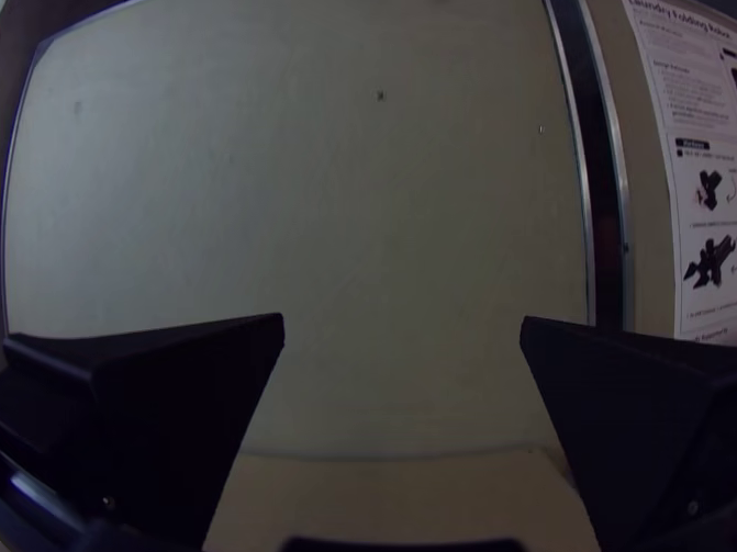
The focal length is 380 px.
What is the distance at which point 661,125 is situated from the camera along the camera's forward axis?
56.6cm

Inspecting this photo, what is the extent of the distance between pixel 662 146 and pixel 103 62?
4.429ft

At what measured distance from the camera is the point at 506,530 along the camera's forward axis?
15.28 inches

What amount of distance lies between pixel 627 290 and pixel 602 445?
68.1cm

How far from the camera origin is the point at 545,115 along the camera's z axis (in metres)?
0.61

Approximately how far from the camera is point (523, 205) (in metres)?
0.62

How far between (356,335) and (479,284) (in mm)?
228

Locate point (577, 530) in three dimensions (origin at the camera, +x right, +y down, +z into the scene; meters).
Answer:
(0.251, 0.341, 0.347)

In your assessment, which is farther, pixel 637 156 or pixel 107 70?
pixel 107 70

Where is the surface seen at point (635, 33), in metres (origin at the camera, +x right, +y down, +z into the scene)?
(0.602, -0.538, 0.561)

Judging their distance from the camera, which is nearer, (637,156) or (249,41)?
(637,156)

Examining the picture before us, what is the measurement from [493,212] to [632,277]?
305mm

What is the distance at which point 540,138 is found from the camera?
61.4cm

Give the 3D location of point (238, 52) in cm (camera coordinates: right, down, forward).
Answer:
(-28.3, -45.5, 65.4)

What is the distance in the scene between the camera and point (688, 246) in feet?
1.88

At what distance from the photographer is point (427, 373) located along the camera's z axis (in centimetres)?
64.0

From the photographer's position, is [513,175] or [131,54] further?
[131,54]

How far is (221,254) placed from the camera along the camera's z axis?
66.5 centimetres

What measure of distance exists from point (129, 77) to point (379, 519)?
1.02 m

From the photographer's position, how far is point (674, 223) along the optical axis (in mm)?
574

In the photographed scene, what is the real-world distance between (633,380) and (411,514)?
51.6 cm
